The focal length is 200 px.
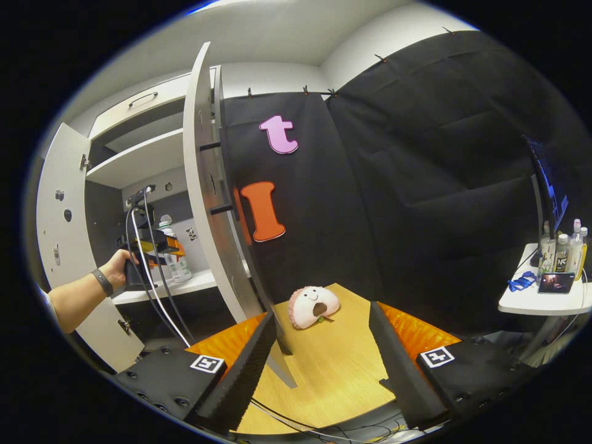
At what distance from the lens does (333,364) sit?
43.0 cm

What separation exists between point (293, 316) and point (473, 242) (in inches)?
31.31

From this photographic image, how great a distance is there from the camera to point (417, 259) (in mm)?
814

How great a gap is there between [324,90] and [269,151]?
2.723 feet

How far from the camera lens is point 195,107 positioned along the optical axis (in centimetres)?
21.7

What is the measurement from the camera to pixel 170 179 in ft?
2.353

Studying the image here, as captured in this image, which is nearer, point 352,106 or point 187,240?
point 187,240

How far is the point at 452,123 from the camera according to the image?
1.732 ft

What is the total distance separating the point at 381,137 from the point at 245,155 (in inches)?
29.09

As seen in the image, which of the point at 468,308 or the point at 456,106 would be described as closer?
the point at 456,106

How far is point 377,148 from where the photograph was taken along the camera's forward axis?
3.076ft

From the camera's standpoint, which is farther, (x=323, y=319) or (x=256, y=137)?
(x=256, y=137)

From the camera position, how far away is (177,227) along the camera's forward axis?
0.735m

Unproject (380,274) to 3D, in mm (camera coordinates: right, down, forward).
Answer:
(477, 341, 1010)

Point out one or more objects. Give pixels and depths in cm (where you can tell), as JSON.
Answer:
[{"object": "side table", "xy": [543, 302]}, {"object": "wooden table", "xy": [327, 370], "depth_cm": 41.1}, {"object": "bottle", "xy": [181, 272], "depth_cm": 52.8}, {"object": "plush toy", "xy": [312, 306], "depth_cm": 67.7}]

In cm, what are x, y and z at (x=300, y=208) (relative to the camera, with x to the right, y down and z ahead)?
(2.0, -8.1, 102.0)

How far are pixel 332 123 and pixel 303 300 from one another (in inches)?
45.74

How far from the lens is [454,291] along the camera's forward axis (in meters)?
0.633
